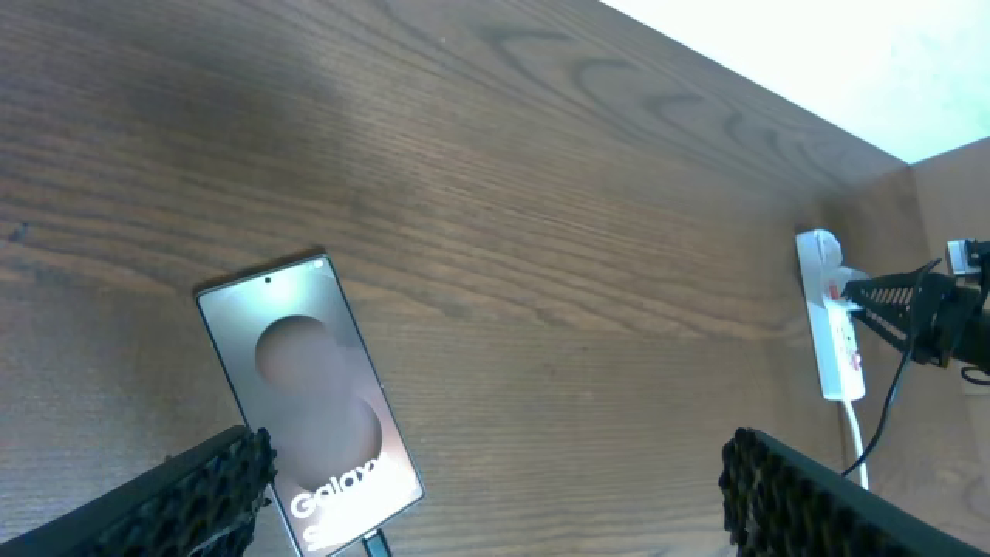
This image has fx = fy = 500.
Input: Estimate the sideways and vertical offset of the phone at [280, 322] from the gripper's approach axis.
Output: left by 4.9 inches, down by 3.0 inches
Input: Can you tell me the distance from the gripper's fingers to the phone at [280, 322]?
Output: 9.0 inches
